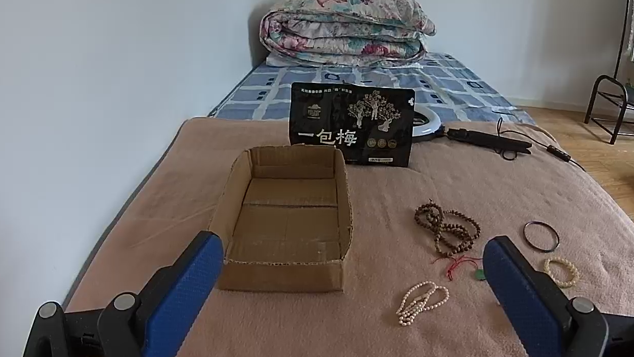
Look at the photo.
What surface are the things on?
They are on a bed covered with a pinkish-brown blanket.
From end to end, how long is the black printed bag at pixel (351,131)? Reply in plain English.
The physical length of the black printed bag at pixel (351,131) comes to roughly 23.6 cm.
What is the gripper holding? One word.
Nothing
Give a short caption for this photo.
Robot gripper facing jewellery and a box
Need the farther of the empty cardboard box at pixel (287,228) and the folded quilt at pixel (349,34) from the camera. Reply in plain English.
As for the empty cardboard box at pixel (287,228) and the folded quilt at pixel (349,34), the farther away is the folded quilt.
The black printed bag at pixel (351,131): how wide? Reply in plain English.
Measured across, the black printed bag at pixel (351,131) comes to 14.9 cm.
